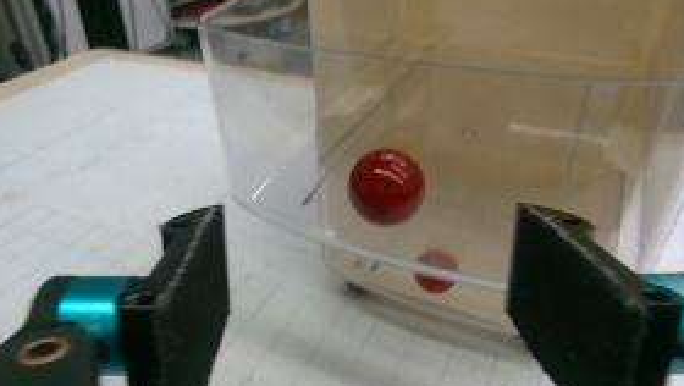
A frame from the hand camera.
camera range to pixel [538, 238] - 9.5 cm
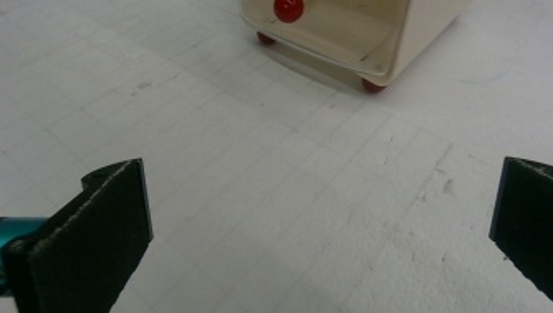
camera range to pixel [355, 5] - 19.4 cm
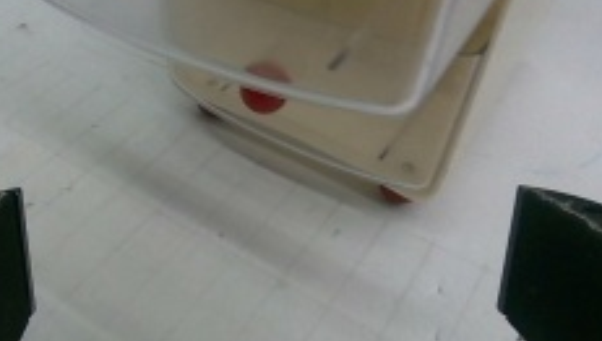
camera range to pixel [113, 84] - 27.8 cm
